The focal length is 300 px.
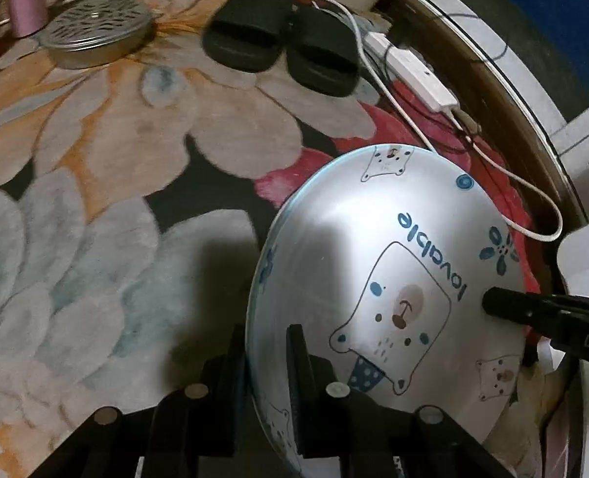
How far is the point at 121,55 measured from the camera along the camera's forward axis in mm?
249

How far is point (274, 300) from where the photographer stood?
4.69 inches

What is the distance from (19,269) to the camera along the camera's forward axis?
15.0 centimetres

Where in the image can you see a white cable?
(535, 189)

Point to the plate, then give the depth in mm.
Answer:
(396, 274), 160 mm

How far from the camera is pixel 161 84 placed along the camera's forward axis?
254 mm

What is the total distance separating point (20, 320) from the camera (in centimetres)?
13.9

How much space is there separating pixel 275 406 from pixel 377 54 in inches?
20.32

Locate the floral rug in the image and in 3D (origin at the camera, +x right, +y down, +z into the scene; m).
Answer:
(77, 250), at (-0.153, 0.006, 0.174)

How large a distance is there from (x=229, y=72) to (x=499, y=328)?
0.344 m

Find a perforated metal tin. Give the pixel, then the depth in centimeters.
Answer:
[97,30], 21.3 centimeters

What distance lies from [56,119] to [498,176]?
63.3 centimetres

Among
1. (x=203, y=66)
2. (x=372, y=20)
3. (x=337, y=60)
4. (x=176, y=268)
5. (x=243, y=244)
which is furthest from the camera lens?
(x=372, y=20)

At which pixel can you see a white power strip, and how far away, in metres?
(415, 74), 0.409 metres

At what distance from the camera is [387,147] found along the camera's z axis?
14.7cm

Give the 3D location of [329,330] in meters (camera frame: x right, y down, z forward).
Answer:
(0.017, 0.043, 0.137)

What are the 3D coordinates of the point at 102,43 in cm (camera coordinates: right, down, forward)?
(-19.1, -20.8, 21.5)

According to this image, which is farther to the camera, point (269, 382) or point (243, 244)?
point (243, 244)

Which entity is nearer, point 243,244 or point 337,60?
point 243,244

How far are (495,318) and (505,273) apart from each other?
0.030 m

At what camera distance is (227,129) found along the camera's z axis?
25.9 centimetres

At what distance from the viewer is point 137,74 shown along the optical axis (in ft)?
0.819
